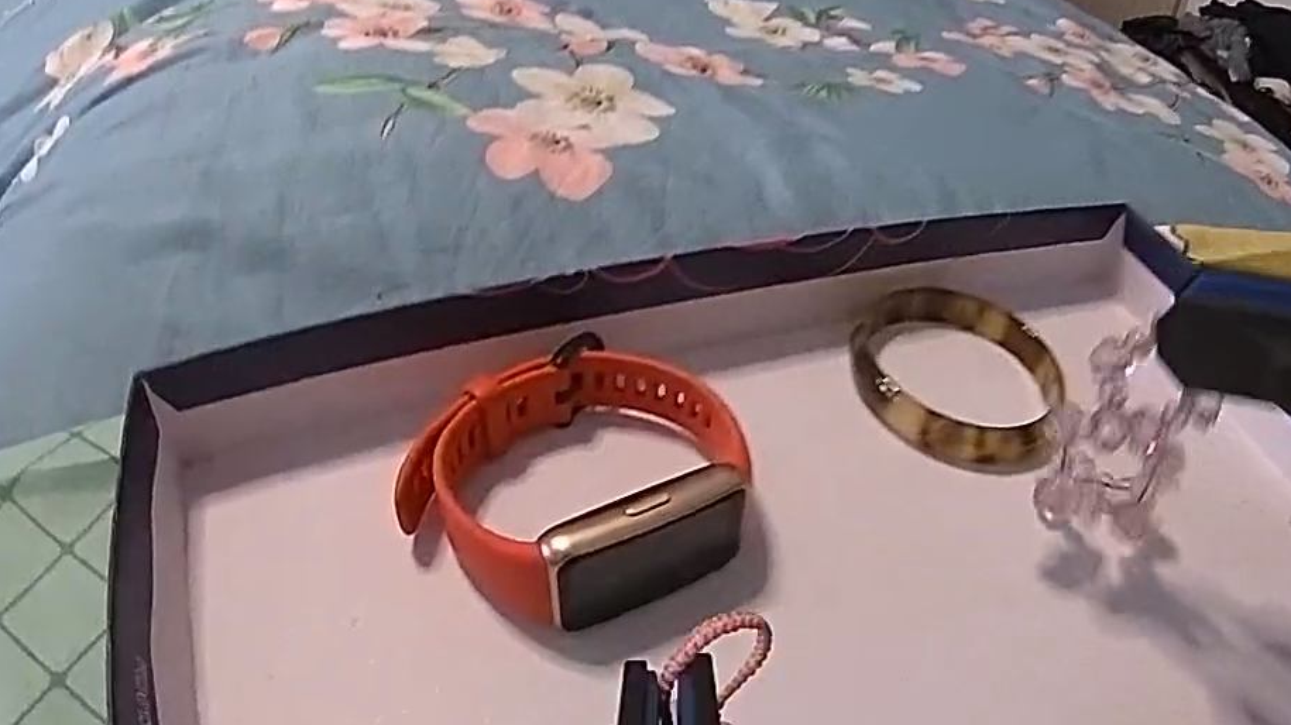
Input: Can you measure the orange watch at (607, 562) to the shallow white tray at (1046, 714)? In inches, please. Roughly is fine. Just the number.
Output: 4
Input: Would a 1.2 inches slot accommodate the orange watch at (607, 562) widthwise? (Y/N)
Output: N
